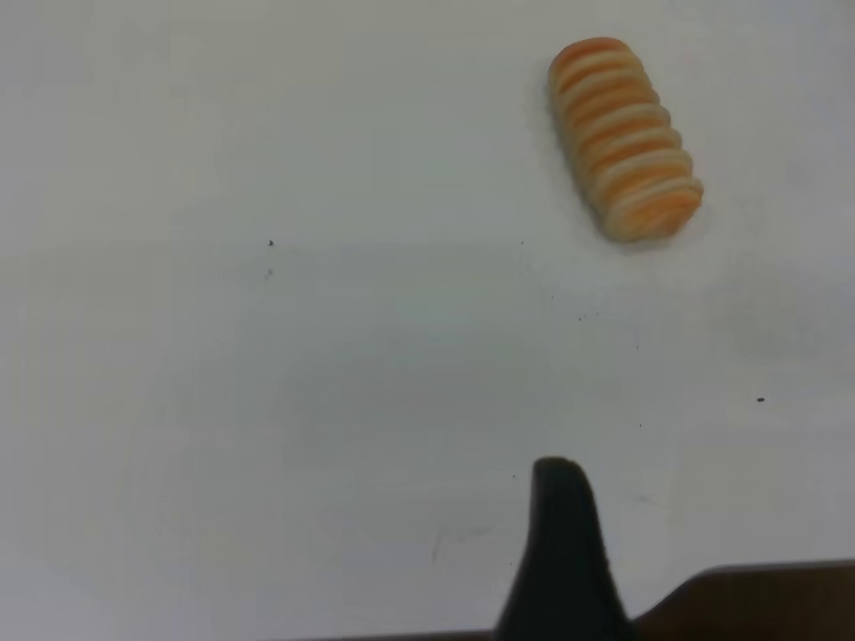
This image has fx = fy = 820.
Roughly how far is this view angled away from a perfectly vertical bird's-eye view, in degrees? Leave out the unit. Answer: 27
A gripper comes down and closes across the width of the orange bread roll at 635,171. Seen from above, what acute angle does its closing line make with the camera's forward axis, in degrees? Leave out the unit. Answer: 76
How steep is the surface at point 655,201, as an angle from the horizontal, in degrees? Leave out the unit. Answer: 22
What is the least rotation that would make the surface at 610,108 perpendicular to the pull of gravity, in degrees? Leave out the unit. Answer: 15
